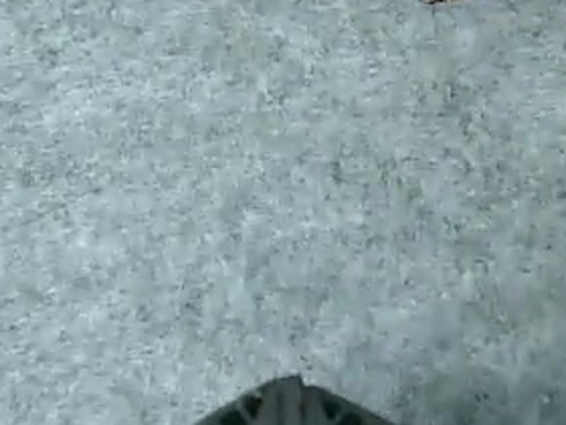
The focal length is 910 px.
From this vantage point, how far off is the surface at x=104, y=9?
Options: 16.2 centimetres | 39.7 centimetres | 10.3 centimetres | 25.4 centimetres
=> 25.4 centimetres
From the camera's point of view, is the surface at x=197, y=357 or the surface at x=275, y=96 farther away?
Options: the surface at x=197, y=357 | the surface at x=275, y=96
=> the surface at x=275, y=96
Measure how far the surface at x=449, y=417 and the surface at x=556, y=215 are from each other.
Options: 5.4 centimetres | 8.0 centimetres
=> 5.4 centimetres
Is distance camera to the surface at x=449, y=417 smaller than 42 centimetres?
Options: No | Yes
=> Yes
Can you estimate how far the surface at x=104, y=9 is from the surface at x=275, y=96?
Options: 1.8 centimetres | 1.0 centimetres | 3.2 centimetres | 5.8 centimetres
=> 5.8 centimetres
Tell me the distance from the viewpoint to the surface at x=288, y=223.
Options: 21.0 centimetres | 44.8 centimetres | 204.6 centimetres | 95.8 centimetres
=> 21.0 centimetres
